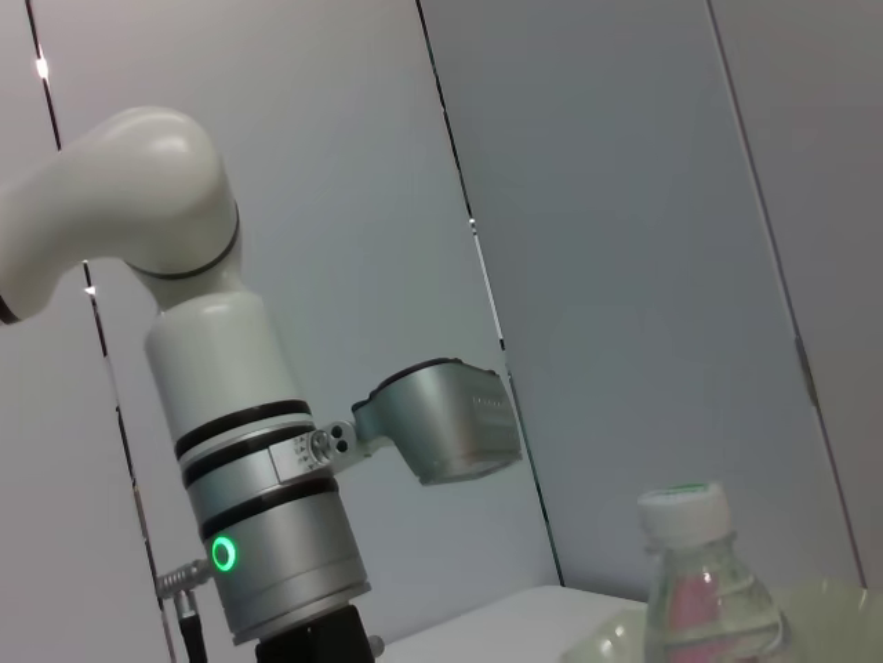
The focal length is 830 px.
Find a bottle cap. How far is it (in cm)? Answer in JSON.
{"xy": [682, 517], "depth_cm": 30.3}
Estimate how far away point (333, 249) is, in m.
0.887
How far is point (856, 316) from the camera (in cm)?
53.9
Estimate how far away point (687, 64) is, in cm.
62.4
